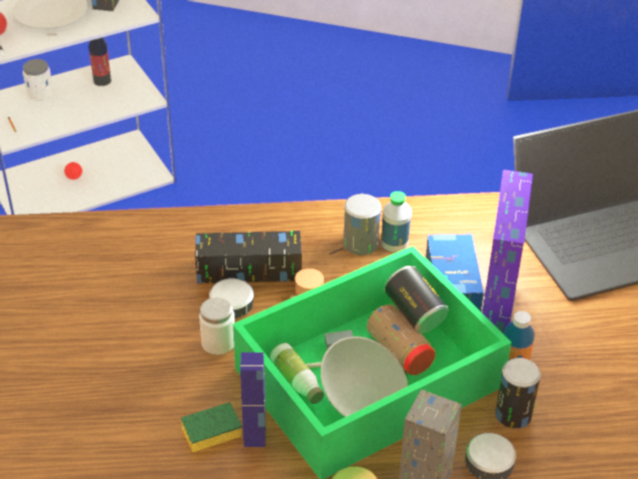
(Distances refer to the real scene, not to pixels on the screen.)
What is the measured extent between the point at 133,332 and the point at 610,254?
985 mm

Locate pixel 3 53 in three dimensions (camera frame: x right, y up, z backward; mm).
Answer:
(-910, 536, -3407)

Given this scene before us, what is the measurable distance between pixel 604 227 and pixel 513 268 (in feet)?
1.619

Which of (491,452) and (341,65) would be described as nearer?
(491,452)

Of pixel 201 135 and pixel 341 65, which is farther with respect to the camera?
pixel 341 65

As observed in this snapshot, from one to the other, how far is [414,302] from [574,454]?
0.389 m

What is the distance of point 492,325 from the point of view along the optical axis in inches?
83.98

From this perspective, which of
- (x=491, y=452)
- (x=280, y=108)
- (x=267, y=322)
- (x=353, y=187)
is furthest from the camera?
(x=280, y=108)

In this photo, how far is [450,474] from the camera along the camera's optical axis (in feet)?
6.599

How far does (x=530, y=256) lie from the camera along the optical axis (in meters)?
2.447

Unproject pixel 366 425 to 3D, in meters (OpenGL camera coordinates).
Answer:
(0.080, -0.315, -1.998)

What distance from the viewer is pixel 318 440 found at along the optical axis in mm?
1962

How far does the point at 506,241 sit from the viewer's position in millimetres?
2053

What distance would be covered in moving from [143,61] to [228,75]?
0.346m

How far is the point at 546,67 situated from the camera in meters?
4.286

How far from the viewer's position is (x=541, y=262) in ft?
7.957

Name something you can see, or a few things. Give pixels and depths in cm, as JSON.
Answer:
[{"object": "can", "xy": [361, 225], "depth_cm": 238.3}]

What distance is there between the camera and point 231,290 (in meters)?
2.312
